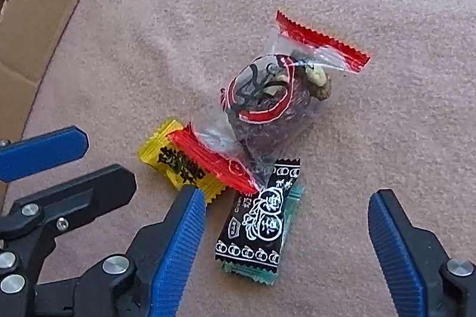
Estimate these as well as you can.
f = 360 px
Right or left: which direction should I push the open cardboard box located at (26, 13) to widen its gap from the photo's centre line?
Left
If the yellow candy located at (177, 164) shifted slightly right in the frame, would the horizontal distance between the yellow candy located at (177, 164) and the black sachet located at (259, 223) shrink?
Yes
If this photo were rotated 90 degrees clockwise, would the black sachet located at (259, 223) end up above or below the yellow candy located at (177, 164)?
Below
